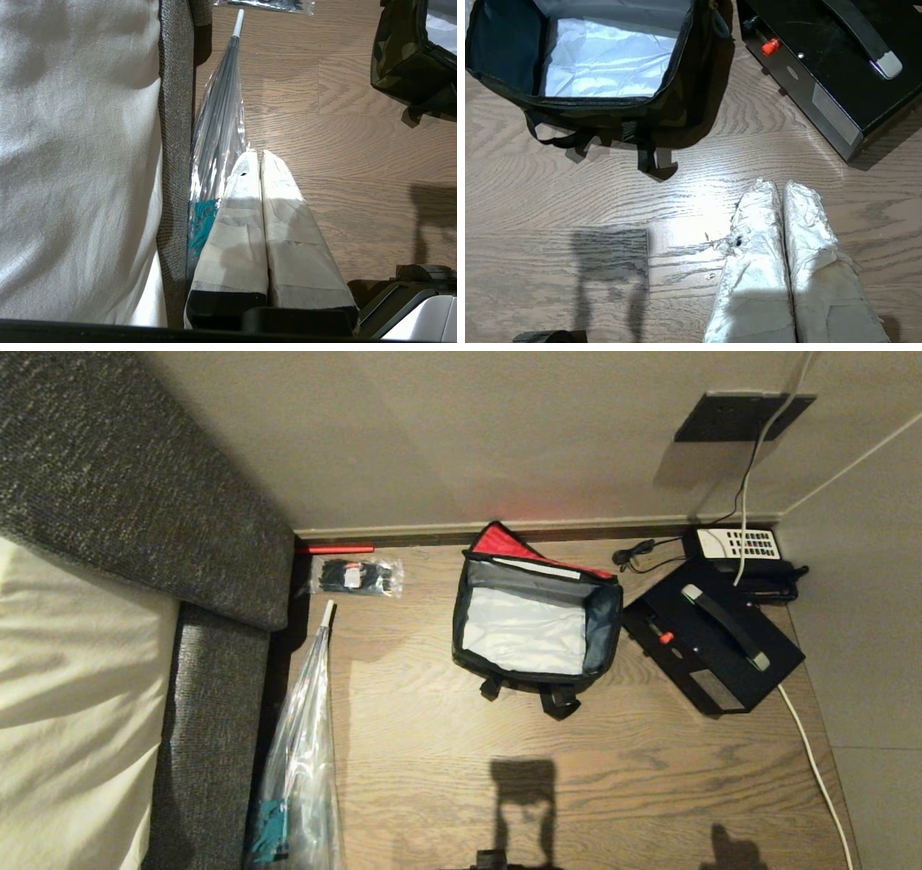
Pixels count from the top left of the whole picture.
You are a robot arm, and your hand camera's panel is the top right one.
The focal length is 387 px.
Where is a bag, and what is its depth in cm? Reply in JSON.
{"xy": [672, 113], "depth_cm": 56.7}
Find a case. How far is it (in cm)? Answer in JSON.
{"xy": [823, 65], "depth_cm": 50.1}
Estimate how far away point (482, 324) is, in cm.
63.6
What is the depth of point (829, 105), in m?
0.518
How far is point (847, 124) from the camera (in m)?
0.509
